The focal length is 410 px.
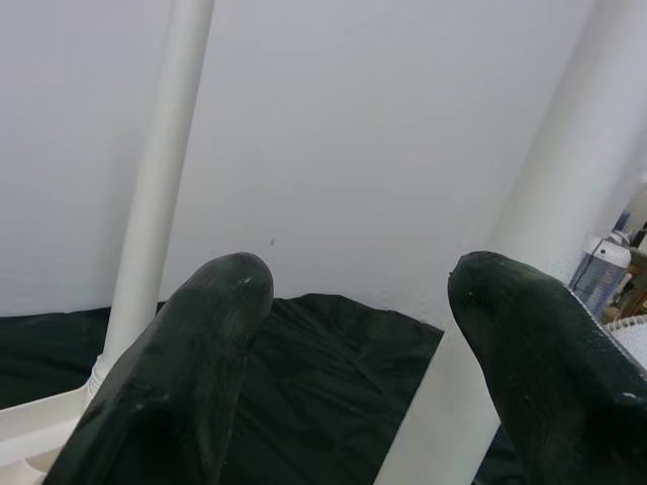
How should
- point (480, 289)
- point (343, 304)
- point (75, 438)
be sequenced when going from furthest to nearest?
point (343, 304), point (480, 289), point (75, 438)

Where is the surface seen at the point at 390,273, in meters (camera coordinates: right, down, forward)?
(0.125, 0.064, 0.809)

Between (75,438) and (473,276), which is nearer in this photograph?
(75,438)

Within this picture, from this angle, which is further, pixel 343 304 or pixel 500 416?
pixel 343 304

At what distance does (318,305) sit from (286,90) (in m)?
0.397

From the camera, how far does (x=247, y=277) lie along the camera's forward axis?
0.086 metres

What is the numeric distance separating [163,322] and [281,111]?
525 millimetres

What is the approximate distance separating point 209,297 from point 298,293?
0.633 meters

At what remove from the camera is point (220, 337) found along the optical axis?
0.068 meters

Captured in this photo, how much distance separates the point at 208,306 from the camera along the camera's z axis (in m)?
0.072

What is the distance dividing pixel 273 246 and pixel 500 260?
0.552 meters

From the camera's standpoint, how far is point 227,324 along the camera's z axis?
0.238 ft

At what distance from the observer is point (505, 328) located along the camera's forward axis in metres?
0.075

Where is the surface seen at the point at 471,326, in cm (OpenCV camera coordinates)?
(3.1, 1.9, 8.9)

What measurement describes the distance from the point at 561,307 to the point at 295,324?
2.206ft

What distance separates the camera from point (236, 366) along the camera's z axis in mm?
75

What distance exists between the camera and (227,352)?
0.231 ft

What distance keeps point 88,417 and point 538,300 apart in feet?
0.241

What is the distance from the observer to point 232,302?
7.7 cm

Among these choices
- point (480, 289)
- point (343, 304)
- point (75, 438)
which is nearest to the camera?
point (75, 438)

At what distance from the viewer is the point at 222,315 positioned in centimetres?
7.2

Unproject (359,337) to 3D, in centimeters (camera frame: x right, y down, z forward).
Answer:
(5.9, 17.7, 75.0)

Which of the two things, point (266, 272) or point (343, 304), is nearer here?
point (266, 272)
